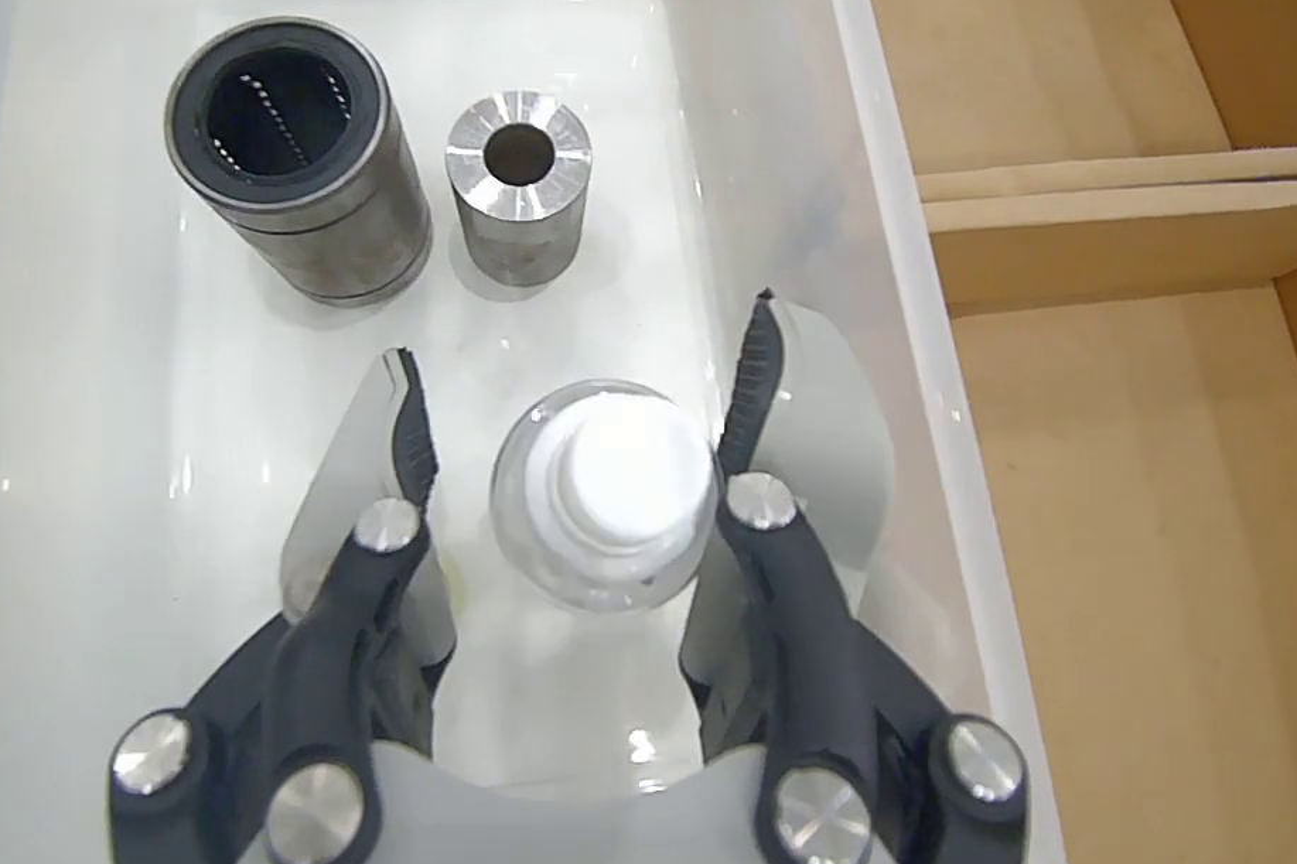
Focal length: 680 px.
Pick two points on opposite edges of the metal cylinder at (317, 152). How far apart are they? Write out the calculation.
True size ~ 4.8 cm
Opposite edges: (239, 231), (386, 84)
Size in pixels = sqrt((386 - 239)**2 + (231 - 84)**2) = 208 px
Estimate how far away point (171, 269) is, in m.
0.213
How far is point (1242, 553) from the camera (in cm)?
21.3
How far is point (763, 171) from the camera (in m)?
0.187
